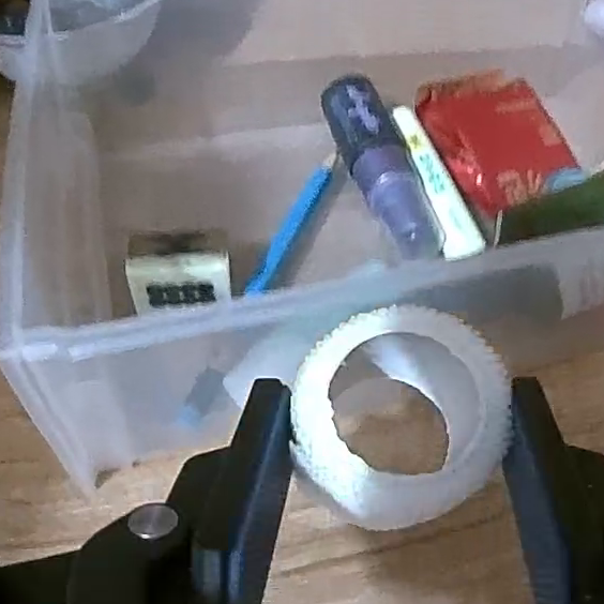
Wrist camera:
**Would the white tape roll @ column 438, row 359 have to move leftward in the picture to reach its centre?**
yes

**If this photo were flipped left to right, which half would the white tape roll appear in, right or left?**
left

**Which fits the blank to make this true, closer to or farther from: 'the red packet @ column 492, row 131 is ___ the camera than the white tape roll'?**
farther from

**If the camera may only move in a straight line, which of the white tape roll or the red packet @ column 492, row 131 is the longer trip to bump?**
the red packet

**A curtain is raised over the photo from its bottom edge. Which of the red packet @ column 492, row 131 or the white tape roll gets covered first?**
the white tape roll

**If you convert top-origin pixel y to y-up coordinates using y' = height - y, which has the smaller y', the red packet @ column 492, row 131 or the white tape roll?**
the white tape roll

